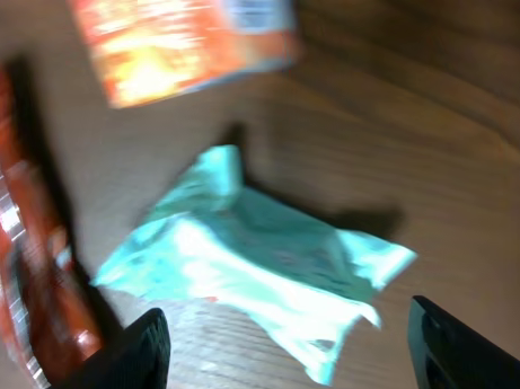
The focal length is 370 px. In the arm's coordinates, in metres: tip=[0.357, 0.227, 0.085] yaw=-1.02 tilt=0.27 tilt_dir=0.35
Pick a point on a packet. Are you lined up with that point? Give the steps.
Packet: at (7, 229)
Spot straight below the gripper: (271, 266)
Error right in the image ≈ -0.114 m
Error up in the image ≈ 0.011 m
Image right, in the arm's axes = (cos(yaw), sin(yaw)) = (cos(-1.02), sin(-1.02)) = (0.523, -0.852)
Image up, in the arm's axes = (-sin(yaw), cos(yaw)) = (0.852, 0.523)
Move = error right × image right + error up × image up = -0.114 × (0.523, -0.852) + 0.011 × (0.852, 0.523) = (-0.050, 0.103) m
New position = tip + move = (0.357, 0.227) + (-0.050, 0.103) = (0.307, 0.330) m
Distance to move = √((-0.050)² + 0.103²) = 0.114 m
Lined up (within 0.02 m)? 0.114 ≥ 0.02, so no
